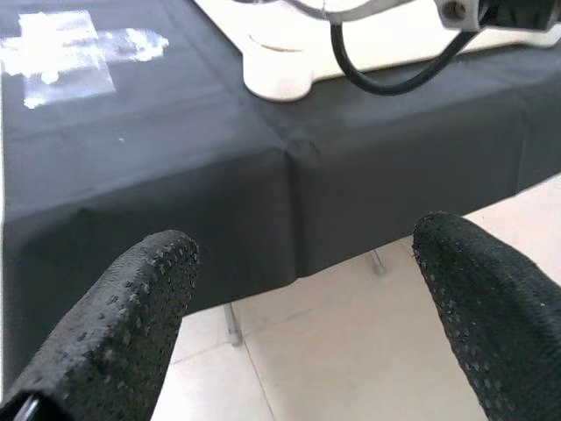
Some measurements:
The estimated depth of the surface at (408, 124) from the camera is 26 cm.
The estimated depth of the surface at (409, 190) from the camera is 29 cm.
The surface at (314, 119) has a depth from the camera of 25 cm.
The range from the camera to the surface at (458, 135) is 29 cm.
